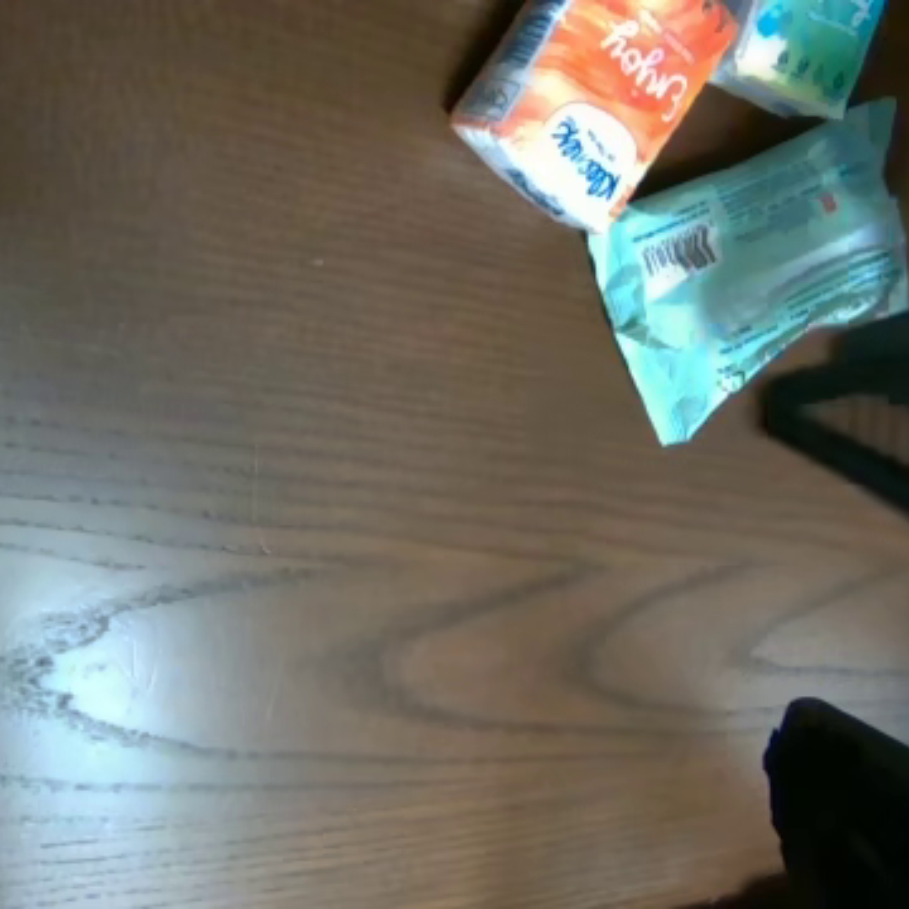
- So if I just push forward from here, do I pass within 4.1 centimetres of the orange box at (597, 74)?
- No
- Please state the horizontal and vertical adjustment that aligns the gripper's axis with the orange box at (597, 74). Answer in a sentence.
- To center the orange box at (597, 74) on the tool axis, the gripper moves 6.1 centimetres to the right and 6.8 centimetres up.
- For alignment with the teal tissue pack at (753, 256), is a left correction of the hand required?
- No
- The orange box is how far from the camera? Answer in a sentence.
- Looking through the camera, the orange box is about 21.8 centimetres away.
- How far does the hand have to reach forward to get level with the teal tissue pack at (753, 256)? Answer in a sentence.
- Depth-wise, along the approach, the teal tissue pack at (753, 256) lies in front of the fingers by 19.2 centimetres.
